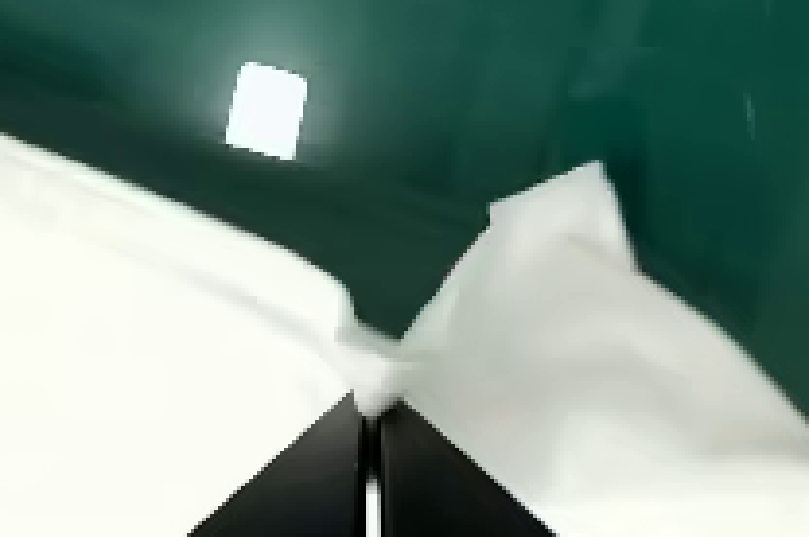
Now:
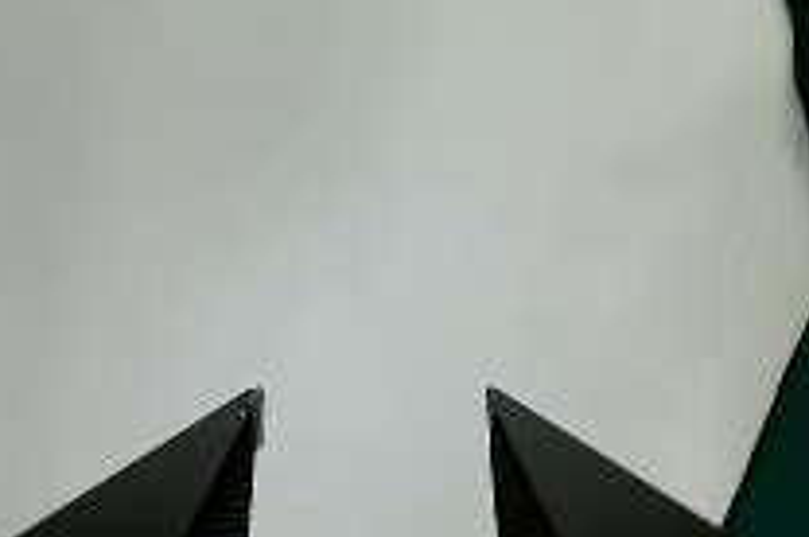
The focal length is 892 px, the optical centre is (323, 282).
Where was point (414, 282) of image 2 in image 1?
out of view
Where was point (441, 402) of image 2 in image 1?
out of view
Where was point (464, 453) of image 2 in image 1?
out of view
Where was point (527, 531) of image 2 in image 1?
on the gripper
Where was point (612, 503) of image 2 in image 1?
on the gripper
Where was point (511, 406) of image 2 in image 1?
on the gripper
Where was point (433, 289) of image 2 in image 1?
out of view
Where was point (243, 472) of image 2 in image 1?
on the gripper
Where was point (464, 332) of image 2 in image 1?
out of view
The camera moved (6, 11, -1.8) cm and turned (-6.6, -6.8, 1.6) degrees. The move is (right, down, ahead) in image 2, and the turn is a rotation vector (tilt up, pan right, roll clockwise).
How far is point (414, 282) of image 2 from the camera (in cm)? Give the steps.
Same point in image 1: out of view, so can't triangulate
Depth by eye ≈ 32.2 cm
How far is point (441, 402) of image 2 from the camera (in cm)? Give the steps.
Same point in image 1: out of view, so can't triangulate
Depth by eye ≈ 33.2 cm
